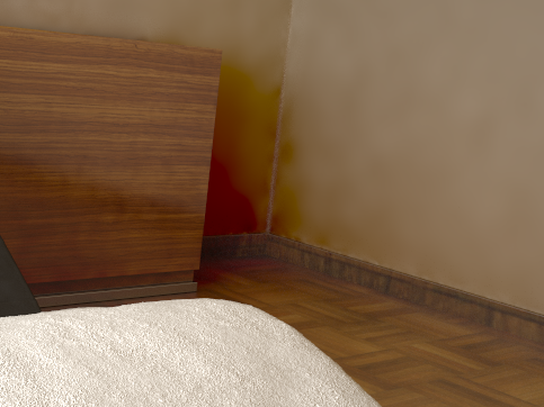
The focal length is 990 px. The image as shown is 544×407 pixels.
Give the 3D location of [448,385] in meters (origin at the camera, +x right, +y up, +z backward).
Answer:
(0.50, -0.51, -3.03)

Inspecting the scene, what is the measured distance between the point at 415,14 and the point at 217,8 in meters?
0.81

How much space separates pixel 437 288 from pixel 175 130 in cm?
120

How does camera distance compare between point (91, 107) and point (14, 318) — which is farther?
point (91, 107)

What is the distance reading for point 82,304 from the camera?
11.0ft

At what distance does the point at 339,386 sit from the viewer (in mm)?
1397

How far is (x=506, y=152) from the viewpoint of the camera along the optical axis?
370 cm

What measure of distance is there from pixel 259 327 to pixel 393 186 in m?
2.66

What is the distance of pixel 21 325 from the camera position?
131 centimetres

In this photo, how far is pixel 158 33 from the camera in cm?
392

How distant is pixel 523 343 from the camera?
3.61 meters

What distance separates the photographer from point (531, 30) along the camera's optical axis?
361 cm

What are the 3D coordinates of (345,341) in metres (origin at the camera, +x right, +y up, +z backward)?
(0.23, -0.44, -3.34)

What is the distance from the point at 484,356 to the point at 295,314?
646 mm

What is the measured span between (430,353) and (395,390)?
0.45m

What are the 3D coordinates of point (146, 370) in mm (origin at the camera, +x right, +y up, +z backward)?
(-155, -204, -1259)

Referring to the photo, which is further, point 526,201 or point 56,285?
point 526,201

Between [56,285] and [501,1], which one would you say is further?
[501,1]

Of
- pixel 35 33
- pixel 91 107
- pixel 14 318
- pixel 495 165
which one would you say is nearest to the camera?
pixel 14 318

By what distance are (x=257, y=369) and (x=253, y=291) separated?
8.18 ft

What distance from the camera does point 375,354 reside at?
3.24 m

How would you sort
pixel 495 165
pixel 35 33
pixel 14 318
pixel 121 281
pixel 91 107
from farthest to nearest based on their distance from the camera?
pixel 495 165, pixel 121 281, pixel 91 107, pixel 35 33, pixel 14 318

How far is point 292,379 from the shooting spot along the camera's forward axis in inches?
53.9
